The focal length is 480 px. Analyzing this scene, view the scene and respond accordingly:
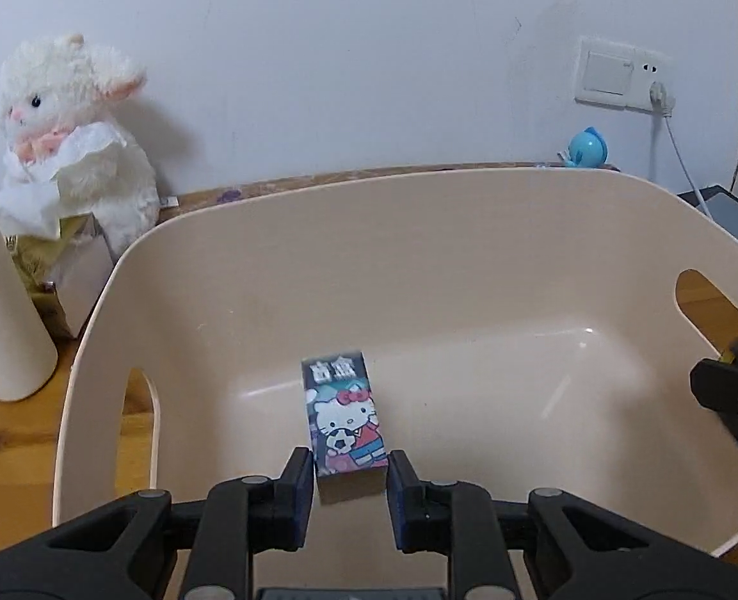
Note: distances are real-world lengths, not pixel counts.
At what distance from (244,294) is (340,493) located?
4.45 inches

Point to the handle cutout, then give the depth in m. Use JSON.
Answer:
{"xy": [701, 298], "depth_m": 0.356}

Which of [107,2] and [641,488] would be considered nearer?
[641,488]

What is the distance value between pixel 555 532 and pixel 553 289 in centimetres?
24.1

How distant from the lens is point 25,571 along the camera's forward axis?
0.05 meters

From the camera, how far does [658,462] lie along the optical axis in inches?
8.74

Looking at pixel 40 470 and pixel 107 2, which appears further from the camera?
pixel 107 2

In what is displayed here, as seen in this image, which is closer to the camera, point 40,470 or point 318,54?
point 40,470

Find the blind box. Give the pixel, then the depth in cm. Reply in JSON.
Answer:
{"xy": [346, 423], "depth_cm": 15.2}

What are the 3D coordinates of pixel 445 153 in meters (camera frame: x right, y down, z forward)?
(0.094, -0.179, 0.559)

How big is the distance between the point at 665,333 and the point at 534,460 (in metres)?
0.12

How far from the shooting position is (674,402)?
24.2cm

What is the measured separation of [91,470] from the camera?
0.12m

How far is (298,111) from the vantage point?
494 millimetres

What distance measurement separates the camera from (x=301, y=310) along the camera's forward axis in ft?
0.86

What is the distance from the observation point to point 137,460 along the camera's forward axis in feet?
0.79

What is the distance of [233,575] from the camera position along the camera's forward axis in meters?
0.06

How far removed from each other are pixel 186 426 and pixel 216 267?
81 mm

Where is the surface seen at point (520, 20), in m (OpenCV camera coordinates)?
(0.177, -0.328, 0.467)
